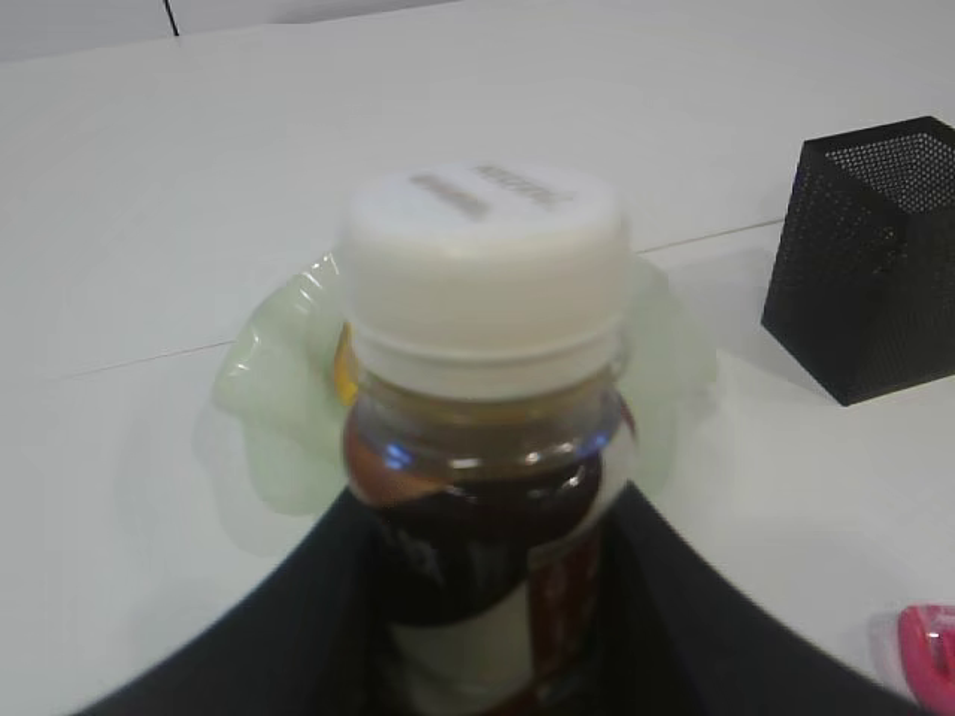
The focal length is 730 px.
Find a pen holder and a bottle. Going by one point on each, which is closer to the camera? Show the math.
Pen holder: at (860, 302), depth ≈ 32.7 cm
Bottle: at (488, 439), depth ≈ 7.7 cm
Depths: 7.7 < 32.7
Closer to the camera: bottle
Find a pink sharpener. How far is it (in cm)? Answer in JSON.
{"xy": [927, 627], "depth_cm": 25.5}
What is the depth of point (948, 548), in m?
0.295
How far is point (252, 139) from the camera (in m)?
0.648
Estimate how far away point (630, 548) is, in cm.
9.3
